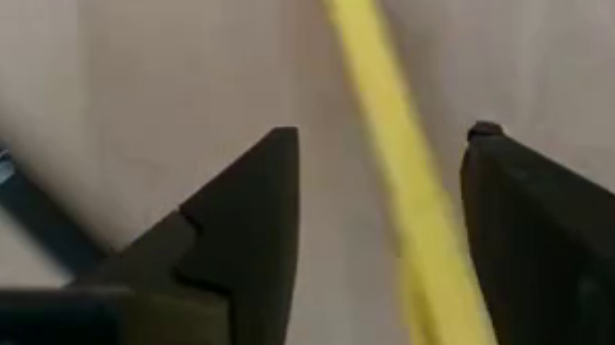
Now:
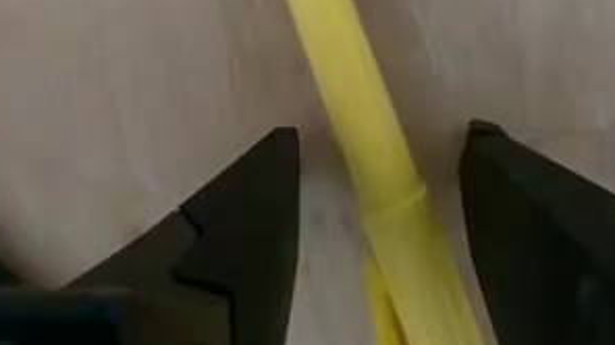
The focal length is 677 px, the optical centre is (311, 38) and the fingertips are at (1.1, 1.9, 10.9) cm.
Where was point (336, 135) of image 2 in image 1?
[379, 151]
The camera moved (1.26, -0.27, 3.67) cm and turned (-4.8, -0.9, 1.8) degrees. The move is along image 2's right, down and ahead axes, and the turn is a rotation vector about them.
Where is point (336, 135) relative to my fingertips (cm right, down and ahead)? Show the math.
Same point in image 1: (379, 151)
Lens distortion: small
Without the rotation = (379, 151) rotated by (4.8, 0.9, -1.8) degrees = (392, 91)
Disparity in x = 392 − 336 = 56 px
Pixels from centre = 392 − 311 = 81 px
Depth = (focal length × move right − pixels from centre × move ahead) / disparity = (677 × 1.26 − 81 × 3.67) / 56 = (853.02 − 297.27) / 56 = 555.75 / 56 = 9.9 cm
Right of the camera = (x − centre x) × depth / focal length = (336 − 311) × 9.9 / 677 = 0.4 cm
Down from the camera = (y − centre y) × depth / focal length = (135 − 38) × 9.9 / 677 = 1.4 cm
From the fingertips = (right, down, depth) − fingertips = (0.4, 1.4, 9.9) − (1.1, 1.9, 10.9) = (-0.7, -0.5, -1.0) cm
Is that point where the fingertips would close? yes
